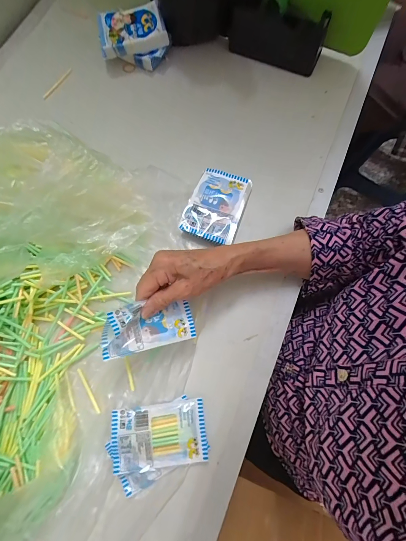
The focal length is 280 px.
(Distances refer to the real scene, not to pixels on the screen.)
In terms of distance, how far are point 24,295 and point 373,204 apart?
1.22 m

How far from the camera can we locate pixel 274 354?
35.5 cm

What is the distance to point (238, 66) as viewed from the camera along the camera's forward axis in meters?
0.48

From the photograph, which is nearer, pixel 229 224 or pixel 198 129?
pixel 229 224

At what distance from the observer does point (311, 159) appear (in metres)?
0.56

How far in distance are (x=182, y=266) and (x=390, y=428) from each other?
0.22 meters

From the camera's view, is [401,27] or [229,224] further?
[401,27]

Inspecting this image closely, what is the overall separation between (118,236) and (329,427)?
0.995 feet

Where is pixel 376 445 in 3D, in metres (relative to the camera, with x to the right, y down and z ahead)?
(0.135, 0.137, 0.218)

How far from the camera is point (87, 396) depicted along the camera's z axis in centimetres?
33.9

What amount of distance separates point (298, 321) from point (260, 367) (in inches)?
4.02

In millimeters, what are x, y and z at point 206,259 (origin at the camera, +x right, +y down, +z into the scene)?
(4, -12, 305)

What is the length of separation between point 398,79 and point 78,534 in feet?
3.25

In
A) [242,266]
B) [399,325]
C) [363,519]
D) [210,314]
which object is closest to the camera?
[363,519]

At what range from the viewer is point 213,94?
0.51 m

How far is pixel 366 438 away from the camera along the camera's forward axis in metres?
0.23

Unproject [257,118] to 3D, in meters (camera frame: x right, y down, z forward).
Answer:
(0.102, -0.284, 0.521)

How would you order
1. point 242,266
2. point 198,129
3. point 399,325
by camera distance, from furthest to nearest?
point 198,129, point 242,266, point 399,325

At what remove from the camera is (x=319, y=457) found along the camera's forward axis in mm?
268

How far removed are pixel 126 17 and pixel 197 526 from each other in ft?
2.36

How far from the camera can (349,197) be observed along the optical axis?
1102 mm

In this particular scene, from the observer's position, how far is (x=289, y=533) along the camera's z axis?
1.403 feet
